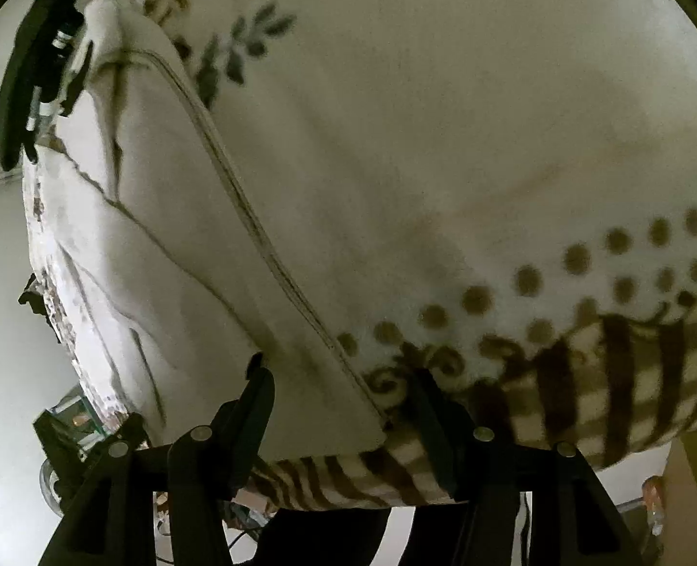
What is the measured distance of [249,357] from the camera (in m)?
0.137

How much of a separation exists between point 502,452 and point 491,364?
0.116 ft

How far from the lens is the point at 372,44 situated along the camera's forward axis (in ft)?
0.237

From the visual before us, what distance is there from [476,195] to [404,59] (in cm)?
4.7

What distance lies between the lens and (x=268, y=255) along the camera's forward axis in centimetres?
12.0

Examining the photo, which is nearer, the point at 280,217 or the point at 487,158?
the point at 487,158

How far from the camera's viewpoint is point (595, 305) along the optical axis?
2.67 inches

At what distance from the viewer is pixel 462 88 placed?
67 mm

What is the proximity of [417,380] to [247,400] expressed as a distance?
0.207 feet

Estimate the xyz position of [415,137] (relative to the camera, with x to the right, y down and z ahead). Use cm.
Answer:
(2.0, -4.3, 7.8)

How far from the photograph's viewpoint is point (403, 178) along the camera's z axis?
0.086 m

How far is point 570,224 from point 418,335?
6.4cm

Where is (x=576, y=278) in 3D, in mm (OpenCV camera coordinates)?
(68, -2, 70)

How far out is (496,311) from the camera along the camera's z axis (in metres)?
0.088

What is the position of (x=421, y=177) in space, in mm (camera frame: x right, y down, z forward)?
(22, -31, 83)

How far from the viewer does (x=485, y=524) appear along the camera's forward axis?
0.042 meters

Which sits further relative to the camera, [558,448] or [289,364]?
[289,364]

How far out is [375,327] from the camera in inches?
4.36

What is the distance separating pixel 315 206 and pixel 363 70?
5.2 cm

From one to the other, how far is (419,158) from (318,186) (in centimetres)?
3.8

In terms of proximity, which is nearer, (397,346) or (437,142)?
(437,142)
